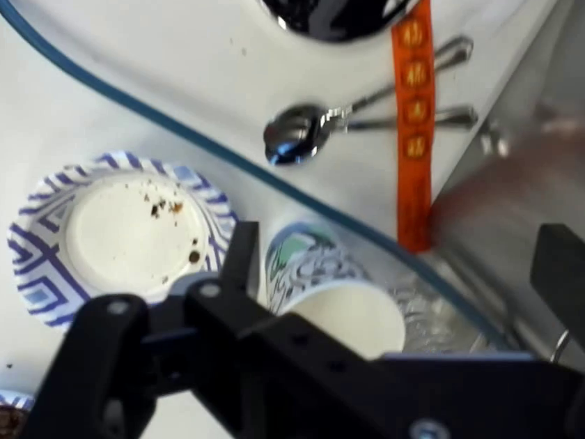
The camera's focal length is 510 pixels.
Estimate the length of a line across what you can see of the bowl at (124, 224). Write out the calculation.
Real span ≈ 14.2 cm
Edge pixels: (12, 260), (228, 201)
Span in pixels = √((228 - 12)² + (260 - 201)²) = 224 px
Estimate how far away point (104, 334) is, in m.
0.098
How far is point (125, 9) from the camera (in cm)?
31.6
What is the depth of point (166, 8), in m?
0.321
